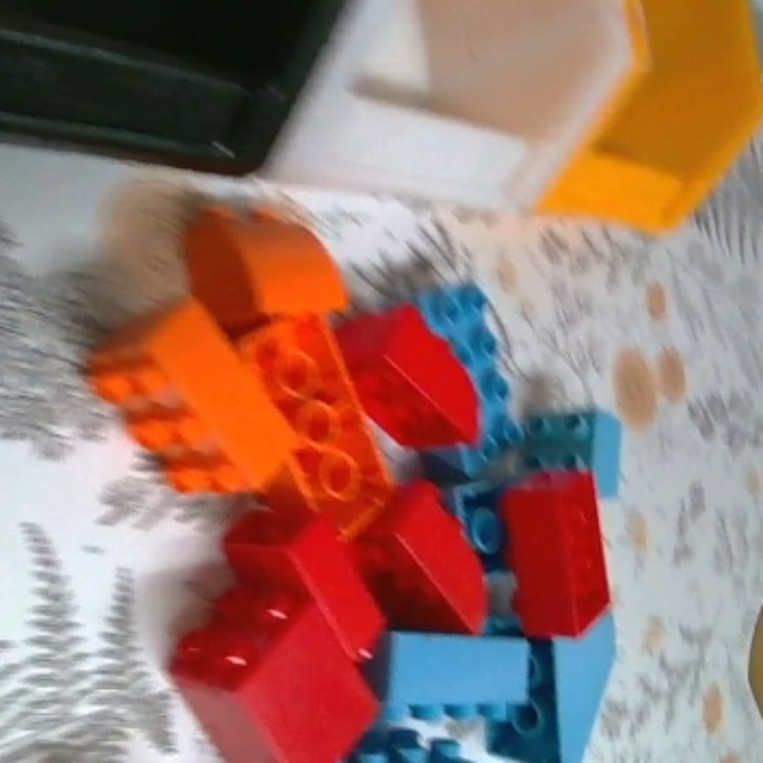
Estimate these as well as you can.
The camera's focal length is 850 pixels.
Input: If a zoomed-in crop is centered on the stray orange brick at (195, 409) and I want it on the red lego at (556, 556) instead, which way do I slide the crop, right or left? Return JSON.
Output: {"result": "right"}
Input: Which direction, right or left, do you sweep the red lego at (556, 556) to get it farther from the gripper, as the camera sees it? Return JSON.
Output: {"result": "right"}
